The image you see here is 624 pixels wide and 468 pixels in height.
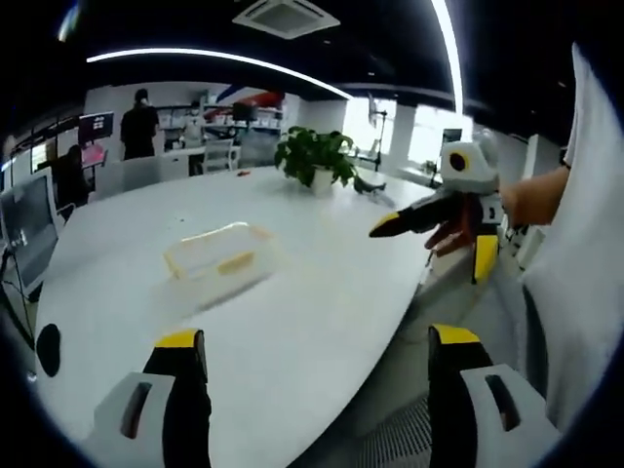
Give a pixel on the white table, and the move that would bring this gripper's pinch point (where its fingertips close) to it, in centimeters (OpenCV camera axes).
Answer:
[322, 292], offset (1.2, 5.1, 22.6)

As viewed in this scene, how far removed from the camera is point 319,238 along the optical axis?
0.53 meters

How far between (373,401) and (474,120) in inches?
241.89

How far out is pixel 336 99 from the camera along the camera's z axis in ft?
17.55

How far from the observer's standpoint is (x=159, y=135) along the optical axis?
1.92 m

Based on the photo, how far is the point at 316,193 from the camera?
0.85 m

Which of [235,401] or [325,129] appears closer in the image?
[235,401]

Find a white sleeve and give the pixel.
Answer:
[585,273]

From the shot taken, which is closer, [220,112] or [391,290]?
[391,290]

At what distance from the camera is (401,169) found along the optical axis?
5.04 meters

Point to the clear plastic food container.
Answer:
(219, 255)

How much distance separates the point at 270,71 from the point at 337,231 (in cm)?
530.0

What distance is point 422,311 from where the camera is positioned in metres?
0.33

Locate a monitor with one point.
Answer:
[24,219]

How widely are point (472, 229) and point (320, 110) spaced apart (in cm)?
671.8

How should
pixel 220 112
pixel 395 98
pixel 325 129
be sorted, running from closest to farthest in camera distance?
1. pixel 220 112
2. pixel 395 98
3. pixel 325 129

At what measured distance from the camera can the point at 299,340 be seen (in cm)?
25.6

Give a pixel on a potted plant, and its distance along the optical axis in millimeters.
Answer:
(312, 156), 772 millimeters

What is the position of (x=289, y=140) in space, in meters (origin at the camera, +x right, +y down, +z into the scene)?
(-0.116, -0.389, 0.793)

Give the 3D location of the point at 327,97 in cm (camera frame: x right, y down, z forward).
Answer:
(31.6, -427.1, 545.3)

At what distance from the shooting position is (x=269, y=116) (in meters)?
5.22

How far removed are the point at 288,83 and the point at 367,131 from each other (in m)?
2.67
